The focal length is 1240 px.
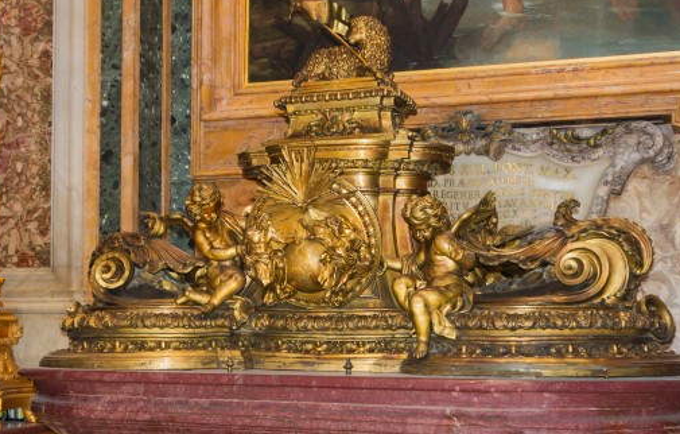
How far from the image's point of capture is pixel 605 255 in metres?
4.49

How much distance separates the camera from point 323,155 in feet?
16.9

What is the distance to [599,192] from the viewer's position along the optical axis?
765cm

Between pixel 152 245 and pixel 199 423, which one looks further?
pixel 152 245

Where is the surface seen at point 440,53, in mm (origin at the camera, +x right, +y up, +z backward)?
(656, 1064, -8082)

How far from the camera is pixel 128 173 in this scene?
28.7 ft

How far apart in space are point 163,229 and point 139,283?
0.26 meters

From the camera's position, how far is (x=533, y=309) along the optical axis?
4.38 metres

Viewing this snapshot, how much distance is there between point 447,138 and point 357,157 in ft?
9.37

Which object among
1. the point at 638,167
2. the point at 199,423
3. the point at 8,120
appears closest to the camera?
the point at 199,423

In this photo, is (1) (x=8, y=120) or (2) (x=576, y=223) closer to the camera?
(2) (x=576, y=223)

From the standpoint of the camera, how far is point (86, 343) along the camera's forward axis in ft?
16.6

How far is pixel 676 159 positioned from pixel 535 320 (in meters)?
3.66

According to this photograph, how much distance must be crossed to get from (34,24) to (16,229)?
153 centimetres

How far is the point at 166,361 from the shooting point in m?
4.85

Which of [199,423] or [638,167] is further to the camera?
[638,167]

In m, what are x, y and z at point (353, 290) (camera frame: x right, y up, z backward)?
(0.05, -0.29, -4.94)

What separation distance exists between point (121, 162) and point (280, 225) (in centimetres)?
401

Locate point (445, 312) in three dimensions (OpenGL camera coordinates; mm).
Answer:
(384, -348, -4546)

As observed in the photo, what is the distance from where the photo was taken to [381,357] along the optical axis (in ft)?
15.3

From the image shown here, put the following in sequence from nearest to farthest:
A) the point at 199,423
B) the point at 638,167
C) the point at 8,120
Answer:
1. the point at 199,423
2. the point at 638,167
3. the point at 8,120

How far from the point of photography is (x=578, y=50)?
7771 millimetres

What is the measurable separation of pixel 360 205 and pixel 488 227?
0.53m
